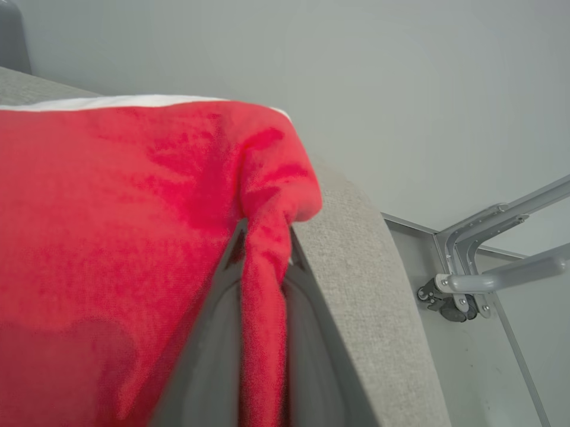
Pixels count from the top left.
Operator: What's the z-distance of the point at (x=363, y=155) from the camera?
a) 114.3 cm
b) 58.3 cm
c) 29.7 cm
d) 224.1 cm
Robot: b
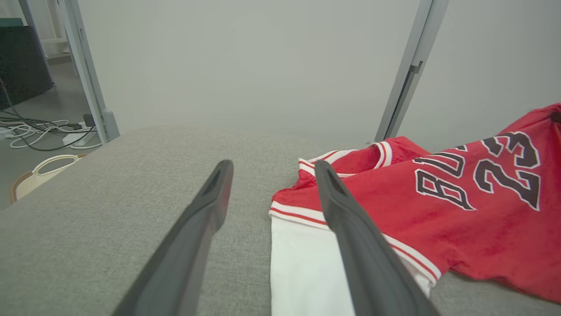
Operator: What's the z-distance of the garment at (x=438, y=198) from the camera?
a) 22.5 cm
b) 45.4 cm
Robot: a
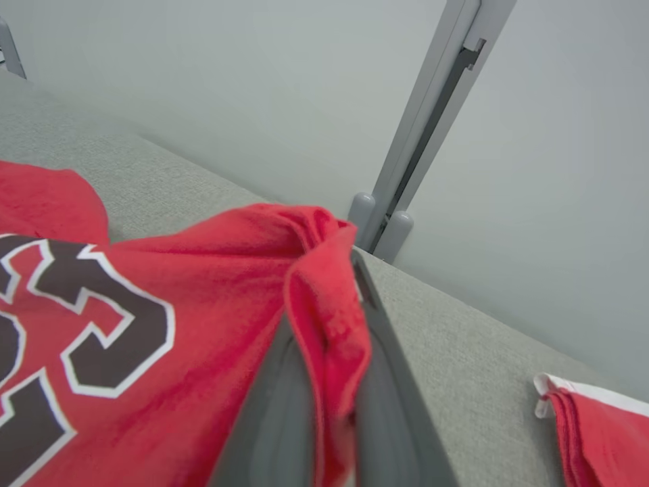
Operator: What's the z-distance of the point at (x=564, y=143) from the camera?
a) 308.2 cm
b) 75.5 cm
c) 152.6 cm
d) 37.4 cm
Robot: d
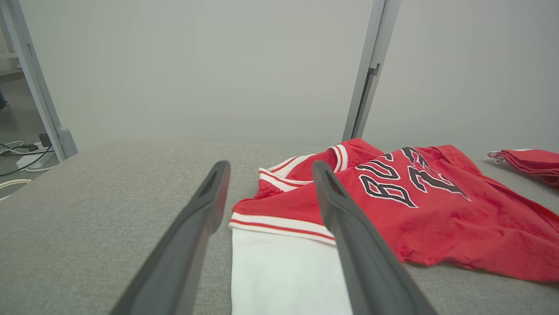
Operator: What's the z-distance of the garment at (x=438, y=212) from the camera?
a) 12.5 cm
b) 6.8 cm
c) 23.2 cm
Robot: c
